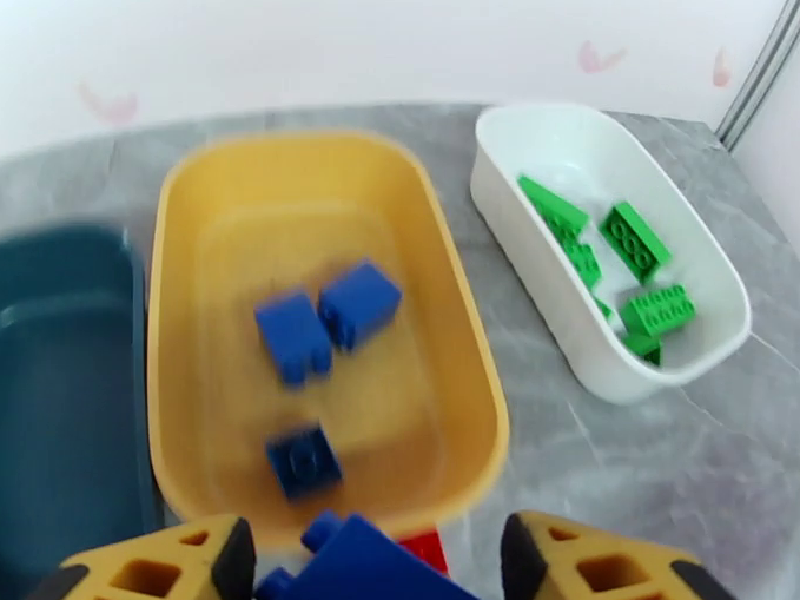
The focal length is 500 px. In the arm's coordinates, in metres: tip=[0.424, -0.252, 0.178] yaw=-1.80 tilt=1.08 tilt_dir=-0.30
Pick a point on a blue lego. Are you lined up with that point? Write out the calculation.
Blue lego: at (377, 589)
Spot straight below the gripper: (392, 534)
Error right in the picture ≈ -0.004 m
Error up in the picture ≈ -0.012 m
Picture right, in the arm's axes = (cos(yaw), sin(yaw)) = (cos(-1.80), sin(-1.80)) = (-0.227, -0.974)
Picture up, in the arm's axes = (-sin(yaw), cos(yaw)) = (0.974, -0.227)
Move = error right × picture right + error up × picture up = -0.004 × (-0.227, -0.974) + (-0.012) × (0.974, -0.227) = (-0.011, 0.007) m
Target = tip + move = (0.424, -0.252) + (-0.011, 0.007) = (0.413, -0.245) m
Length of the move = √((-0.011)² + 0.007²) = 0.013 m
Lined up (within 0.02 m)? 0.013 < 0.02, so yes
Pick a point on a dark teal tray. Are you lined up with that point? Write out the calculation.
Dark teal tray: at (30, 395)
Spot straight below the gripper: (392, 534)
Error right in the picture ≈ -0.202 m
Error up in the picture ≈ 0.074 m
Picture right, in the arm's axes = (cos(yaw), sin(yaw)) = (cos(-1.80), sin(-1.80)) = (-0.227, -0.974)
Picture up, in the arm's axes = (-sin(yaw), cos(yaw)) = (0.974, -0.227)
Move = error right × picture right + error up × picture up = -0.202 × (-0.227, -0.974) + 0.074 × (0.974, -0.227) = (0.118, 0.180) m
Target = tip + move = (0.424, -0.252) + (0.118, 0.180) = (0.542, -0.072) m
Length of the move = √(0.118² + 0.180²) = 0.215 m
Lined up (within 0.02 m)? 0.215 ≥ 0.02, so no
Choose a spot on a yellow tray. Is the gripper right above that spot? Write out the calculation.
Yellow tray: at (277, 177)
Spot straight below the gripper: (392, 534)
Error right in the picture ≈ -0.054 m
Error up in the picture ≈ 0.237 m
Picture right, in the arm's axes = (cos(yaw), sin(yaw)) = (cos(-1.80), sin(-1.80)) = (-0.227, -0.974)
Picture up, in the arm's axes = (-sin(yaw), cos(yaw)) = (0.974, -0.227)
Move = error right × picture right + error up × picture up = -0.054 × (-0.227, -0.974) + 0.237 × (0.974, -0.227) = (0.243, -0.001) m
Target = tip + move = (0.424, -0.252) + (0.243, -0.001) = (0.667, -0.253) m
Length of the move = √(0.243² + (-0.001)²) = 0.243 m
Lined up (within 0.02 m)? 0.243 ≥ 0.02, so no
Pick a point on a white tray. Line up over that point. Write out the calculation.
White tray: at (548, 142)
Spot straight below the gripper: (392, 534)
Error right in the picture ≈ 0.165 m
Error up in the picture ≈ 0.322 m
Picture right, in the arm's axes = (cos(yaw), sin(yaw)) = (cos(-1.80), sin(-1.80)) = (-0.227, -0.974)
Picture up, in the arm's axes = (-sin(yaw), cos(yaw)) = (0.974, -0.227)
Move = error right × picture right + error up × picture up = 0.165 × (-0.227, -0.974) + 0.322 × (0.974, -0.227) = (0.276, -0.234) m
Target = tip + move = (0.424, -0.252) + (0.276, -0.234) = (0.700, -0.486) m
Length of the move = √(0.276² + (-0.234)²) = 0.362 m
Already lined up (within 0.02 m)? 0.362 ≥ 0.02, so no
